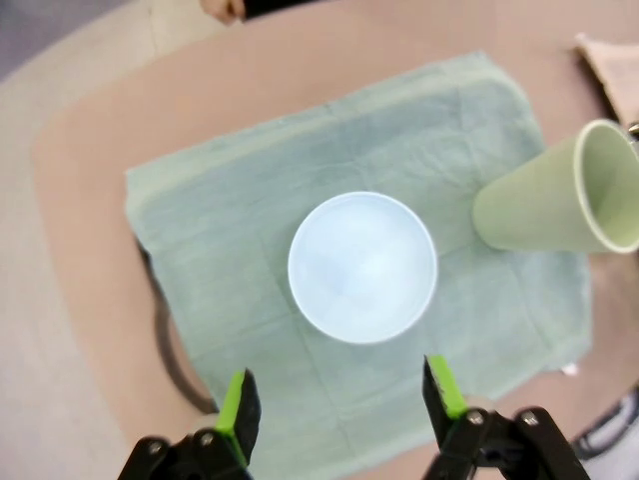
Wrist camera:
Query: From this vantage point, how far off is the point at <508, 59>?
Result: Maybe 385 mm.
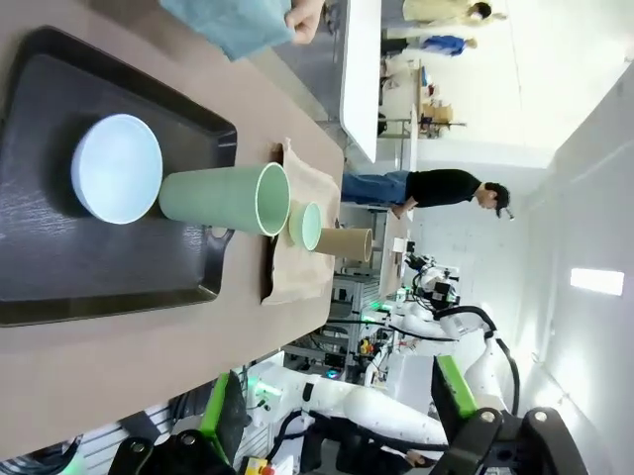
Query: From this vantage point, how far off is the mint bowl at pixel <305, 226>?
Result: Maybe 843 mm.
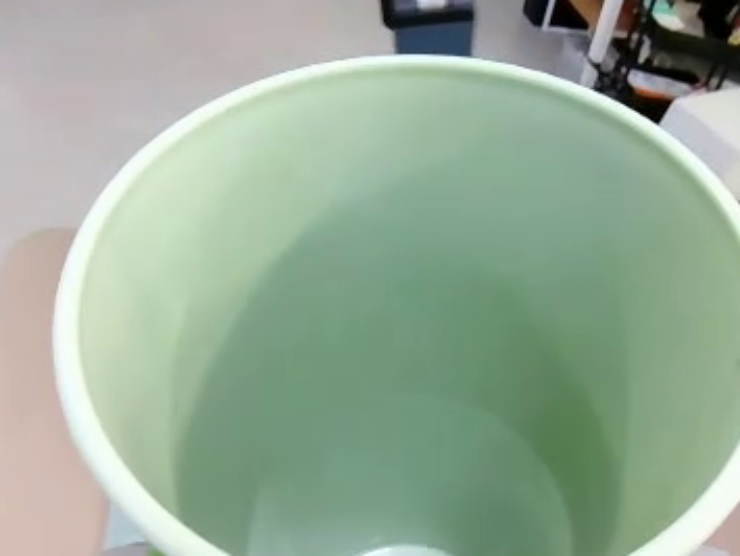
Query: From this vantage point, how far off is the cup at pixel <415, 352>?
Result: Maybe 149 mm.
